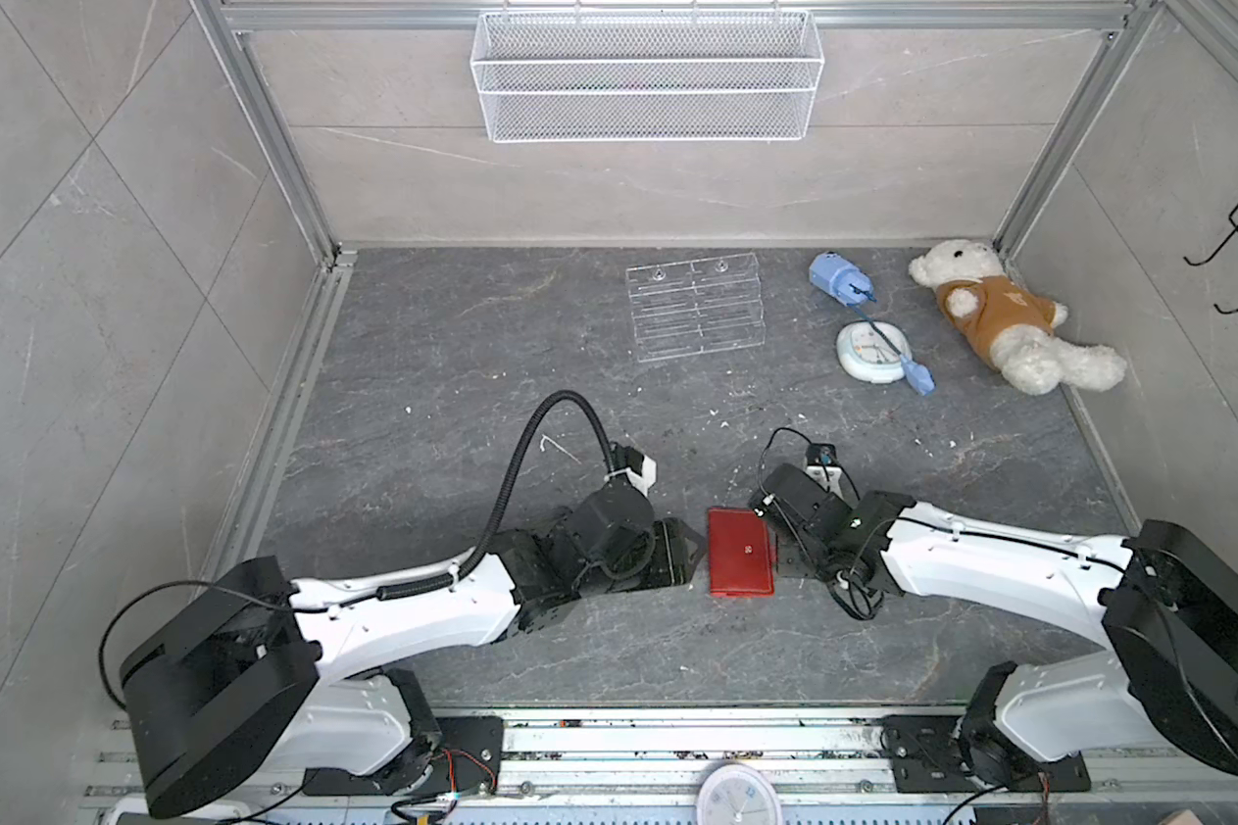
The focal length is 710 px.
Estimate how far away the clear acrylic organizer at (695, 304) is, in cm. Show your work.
Real size ~ 14.9 cm
Edge pixels: (688, 256), (702, 353)
Size in pixels = sqrt((702 - 688)**2 + (353 - 256)**2) = 98 px
Distance = focal length * real size / size in pixels = 710 * 14.9 / 98 = 107.9 cm
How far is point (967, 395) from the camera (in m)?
1.049
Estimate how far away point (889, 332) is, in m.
1.079
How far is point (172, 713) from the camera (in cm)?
42.8
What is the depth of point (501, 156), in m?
1.126
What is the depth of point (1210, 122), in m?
0.850
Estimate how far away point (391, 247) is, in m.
1.247
